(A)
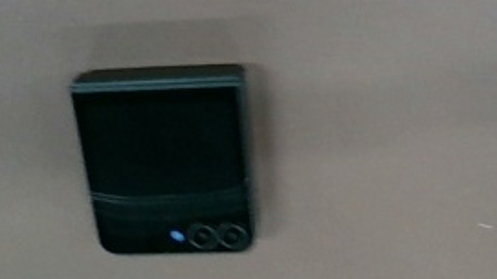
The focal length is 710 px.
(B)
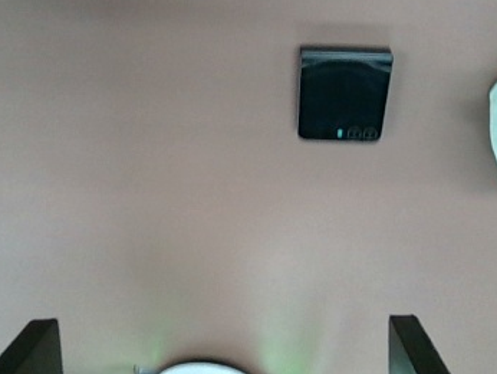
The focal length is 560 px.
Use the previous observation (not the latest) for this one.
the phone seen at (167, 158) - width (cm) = 7.1
